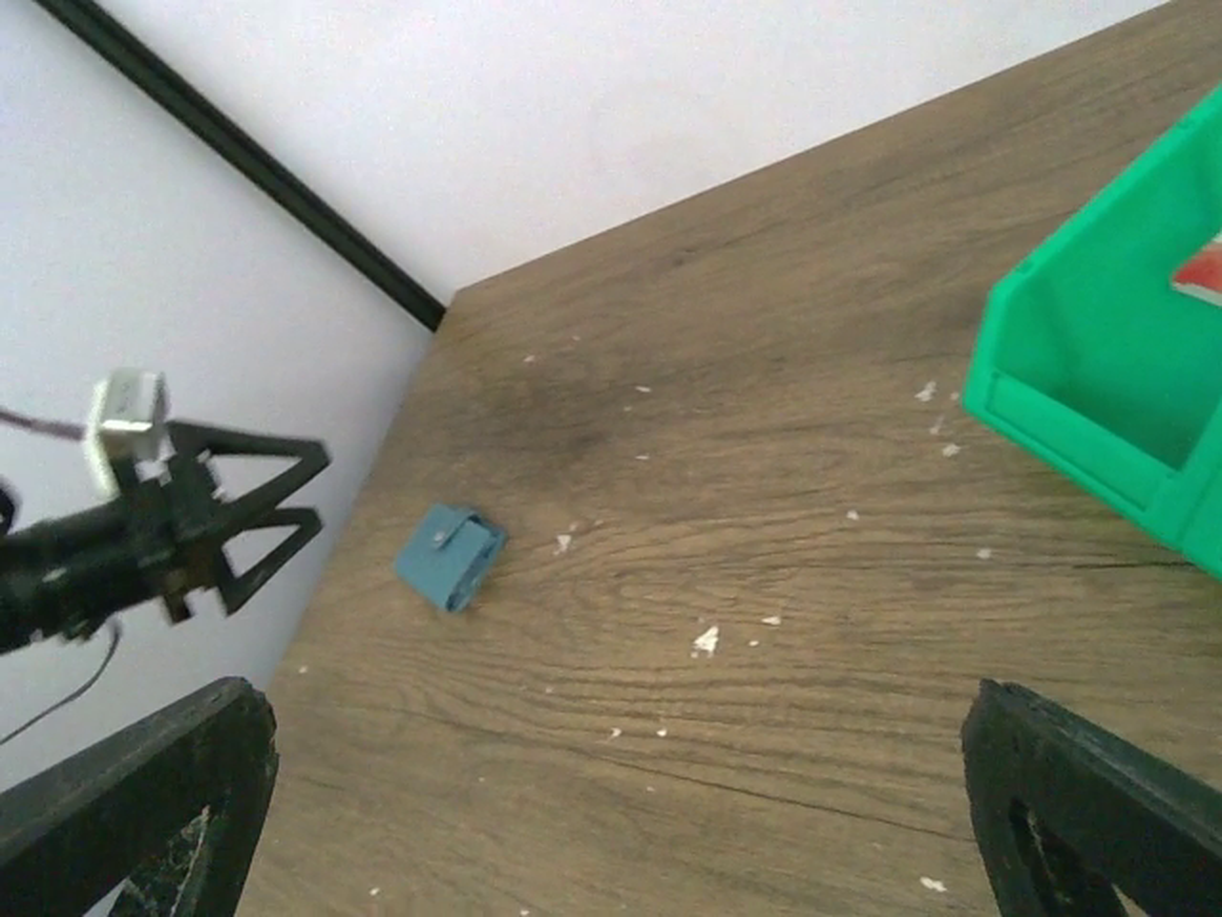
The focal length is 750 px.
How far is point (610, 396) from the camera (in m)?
0.629
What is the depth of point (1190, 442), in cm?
33.1
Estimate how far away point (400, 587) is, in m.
0.674
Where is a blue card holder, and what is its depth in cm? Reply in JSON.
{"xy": [447, 558], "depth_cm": 61.2}
